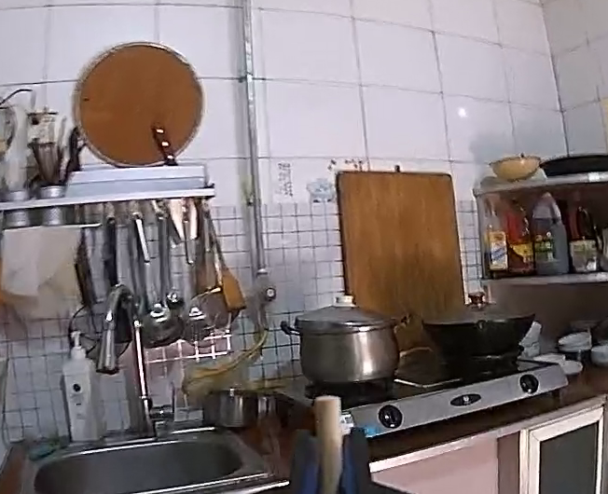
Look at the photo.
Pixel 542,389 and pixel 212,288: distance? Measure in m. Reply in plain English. I get 0.92m.
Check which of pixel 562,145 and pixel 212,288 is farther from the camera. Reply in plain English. Pixel 562,145 is the more distant one.
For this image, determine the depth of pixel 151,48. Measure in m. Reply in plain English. 1.58m from the camera.
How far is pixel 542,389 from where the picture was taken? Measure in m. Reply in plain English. That's 1.38m.
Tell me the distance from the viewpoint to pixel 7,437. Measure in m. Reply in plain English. It's about 1.36m away.
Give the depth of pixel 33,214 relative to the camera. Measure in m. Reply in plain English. 1.36m, roughly.
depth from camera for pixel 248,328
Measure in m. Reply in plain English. Around 1.60m.
